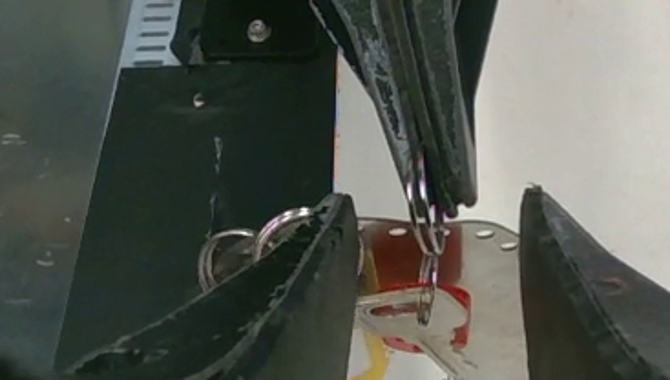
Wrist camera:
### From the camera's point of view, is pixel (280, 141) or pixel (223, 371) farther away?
Pixel (280, 141), I'd say.

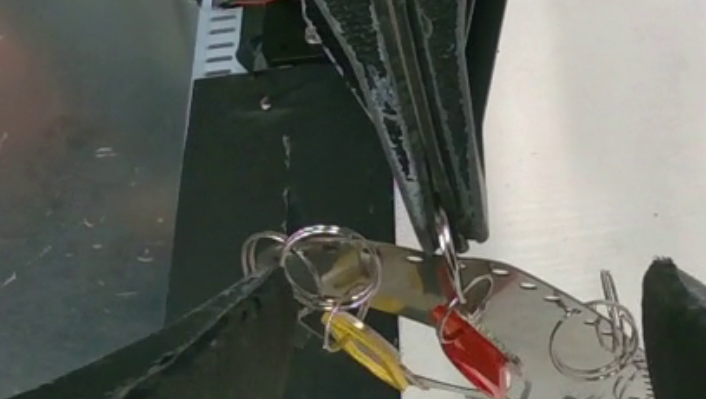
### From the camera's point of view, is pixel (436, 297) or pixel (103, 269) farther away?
Pixel (103, 269), I'd say.

